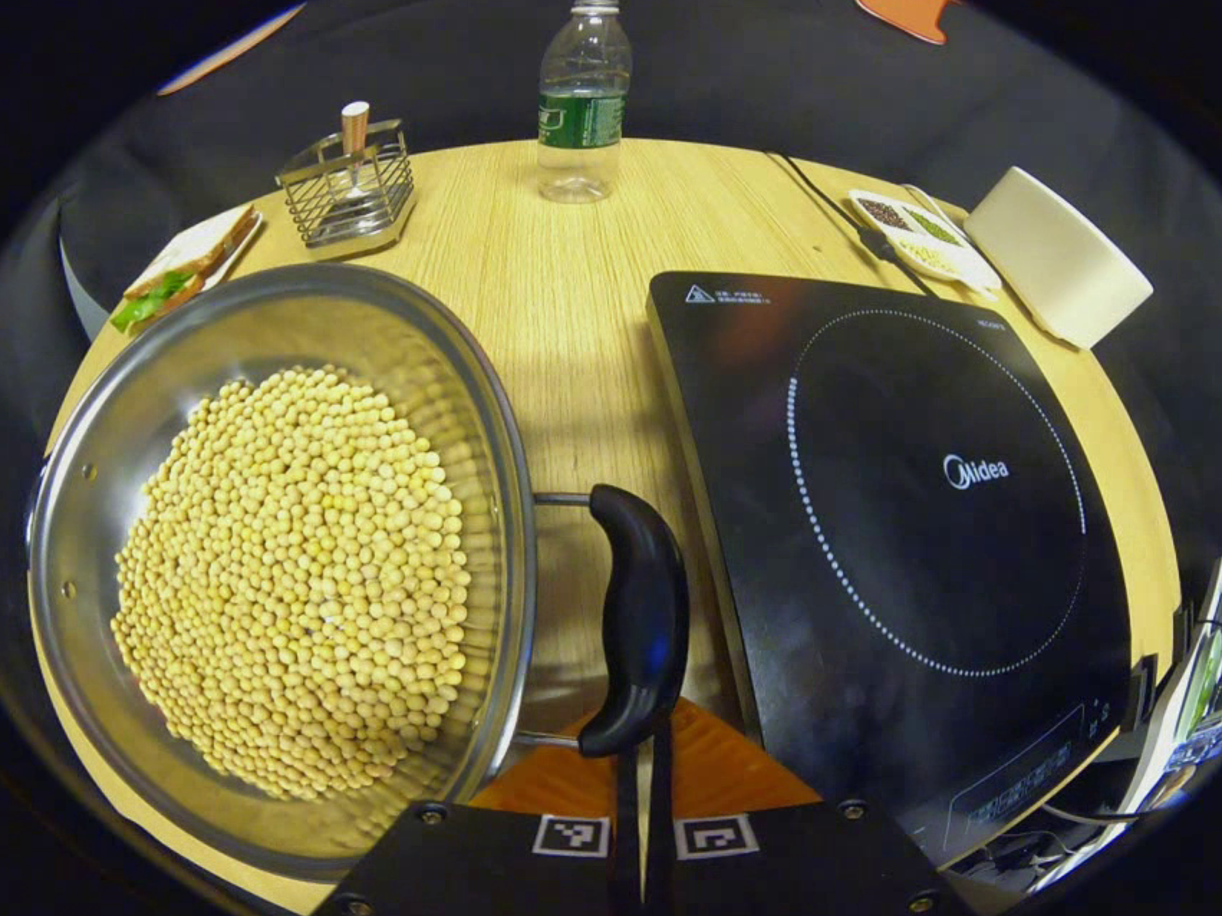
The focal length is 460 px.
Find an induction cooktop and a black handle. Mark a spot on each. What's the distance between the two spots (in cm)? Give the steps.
Induction cooktop: at (893, 483), depth ~ 14.6 cm
Black handle: at (645, 602), depth ~ 10.7 cm
Gap in the image plane ~ 9.8 cm
Depth gap = 14.6 - 10.7 = 3.9 cm
Distance = sqrt(gap in the image plane**2 + depth gap**2) = sqrt(9.8**2 + 3.9**2) = 10.5 cm
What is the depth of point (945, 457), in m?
0.154
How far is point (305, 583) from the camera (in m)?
0.150
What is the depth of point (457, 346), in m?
0.134
